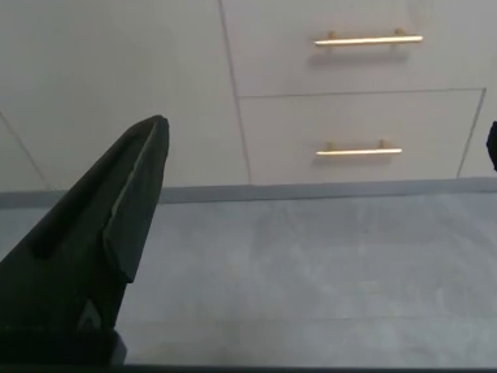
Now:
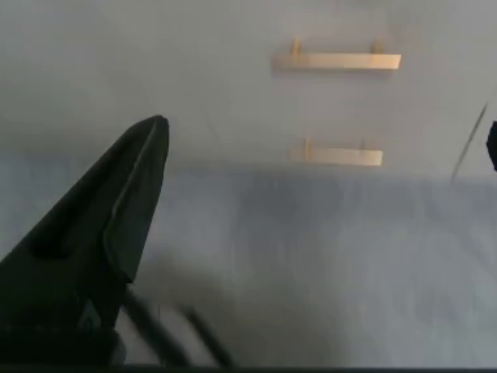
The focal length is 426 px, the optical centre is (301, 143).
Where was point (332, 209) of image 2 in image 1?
[350, 225]
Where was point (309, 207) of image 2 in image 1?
[327, 225]
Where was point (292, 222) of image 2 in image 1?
[313, 240]
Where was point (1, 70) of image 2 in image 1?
[49, 85]
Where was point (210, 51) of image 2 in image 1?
[257, 46]
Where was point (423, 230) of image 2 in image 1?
[438, 233]
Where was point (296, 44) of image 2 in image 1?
[332, 34]
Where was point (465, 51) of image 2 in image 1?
[466, 32]
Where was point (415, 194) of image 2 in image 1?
[423, 203]
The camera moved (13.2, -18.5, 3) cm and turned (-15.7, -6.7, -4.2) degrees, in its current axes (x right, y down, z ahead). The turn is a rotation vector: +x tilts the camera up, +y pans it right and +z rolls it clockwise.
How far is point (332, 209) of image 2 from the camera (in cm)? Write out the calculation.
Same point in image 1: (350, 225)
Lens distortion: small
Corrected for the turn = (350, 225) rotated by (15.7, 6.7, 4.2) degrees = (399, 113)
Shift in y = 113 - 209 = -96 px
Pixels from centre = 113 - 143 = -30 px
Depth = (focal length * move down - pixels from centre * move ahead) / shift = (426 * (-18.5) - (-30) * 3) / (-96) = (-7881 - (-90)) / (-96) = -7791 / (-96) = 81.2 cm
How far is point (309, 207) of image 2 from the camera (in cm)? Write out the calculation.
Same point in image 1: (327, 225)
Lens distortion: small
Corrected for the turn = (327, 225) rotated by (15.7, 6.7, 4.2) degrees = (375, 111)
Shift in y = 111 - 207 = -96 px
Pixels from centre = 111 - 143 = -32 px
Depth = (focal length * move down - pixels from centre * move ahead) / shift = (426 * (-18.5) - (-32) * 3) / (-96) = (-7881 - (-96)) / (-96) = -7785 / (-96) = 81.1 cm
